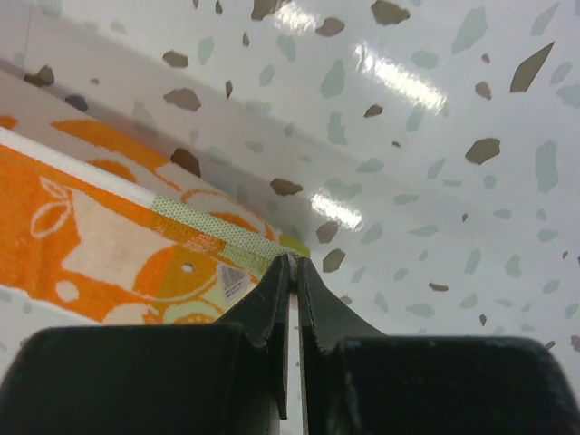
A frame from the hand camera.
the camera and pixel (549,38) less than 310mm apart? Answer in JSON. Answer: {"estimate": true}
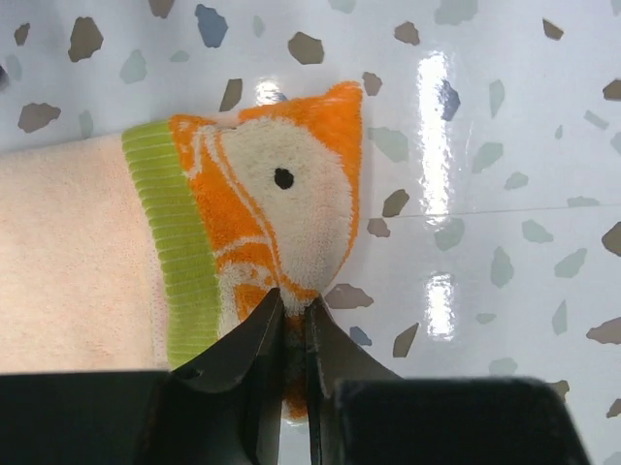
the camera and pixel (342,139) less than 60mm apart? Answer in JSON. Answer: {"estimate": false}
